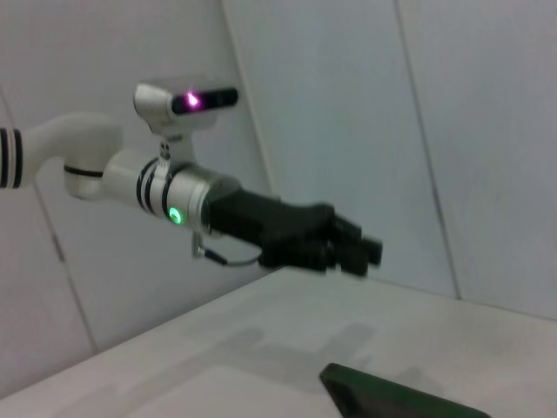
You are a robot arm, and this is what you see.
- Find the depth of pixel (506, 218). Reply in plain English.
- Pixel (506, 218) appears at a camera distance of 24 in.
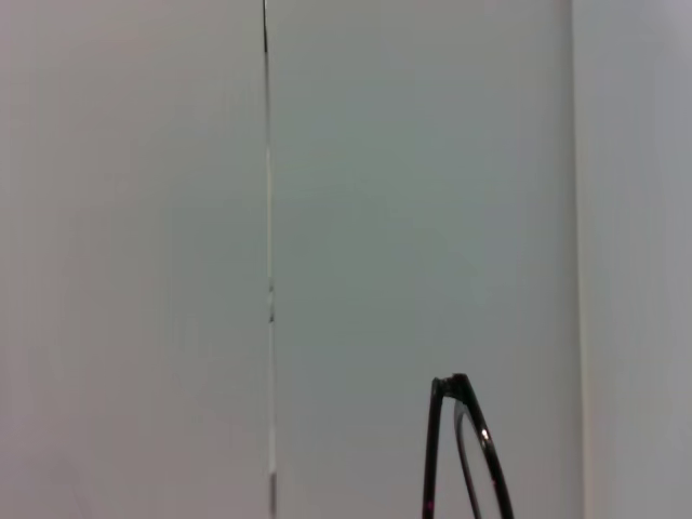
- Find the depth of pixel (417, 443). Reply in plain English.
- Pixel (417, 443) appears at a camera distance of 33 in.
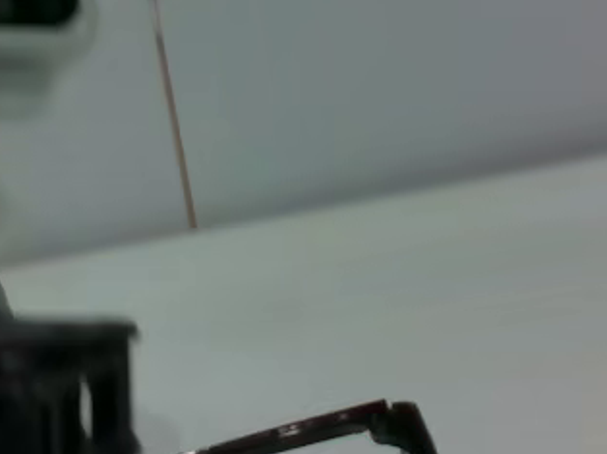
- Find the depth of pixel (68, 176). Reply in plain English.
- Pixel (68, 176) appears at a camera distance of 31 in.
